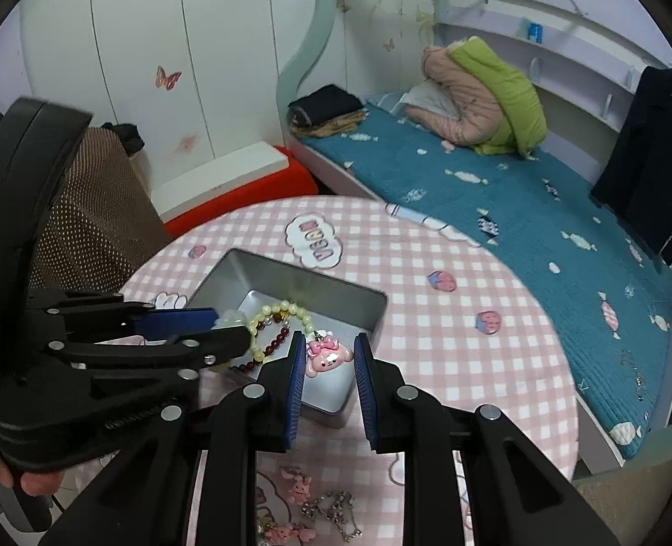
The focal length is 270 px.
From where the camera stands, is the spot at pixel [337, 185] or the spot at pixel [148, 203] closer? Return JSON. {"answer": "spot at pixel [148, 203]"}
The spot at pixel [507, 403] nearer to the lens than the spot at pixel [234, 115]? Return JSON. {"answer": true}
Can you tell me whether the spot at pixel [419, 162] or the spot at pixel [303, 432] is closer to the camera? Return JSON. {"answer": "spot at pixel [303, 432]"}
What depth does the camera see the spot at pixel [287, 389] at, in inches? Roughly is fine. Return JSON. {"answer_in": 3}
